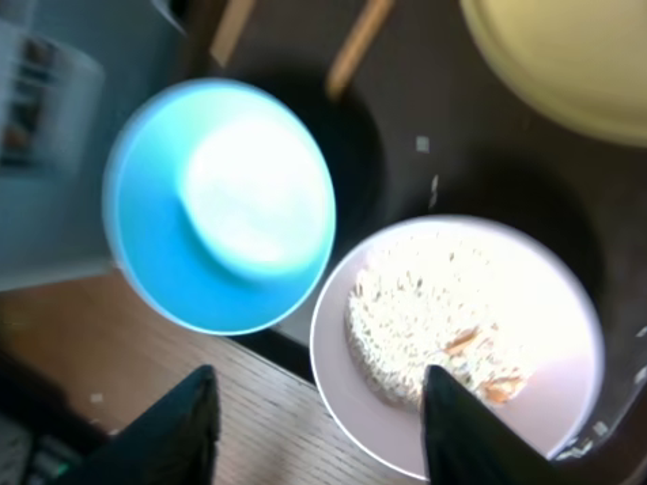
What's the straight-line gap from fingertip to the white bowl at (547, 412)?

16.6 cm

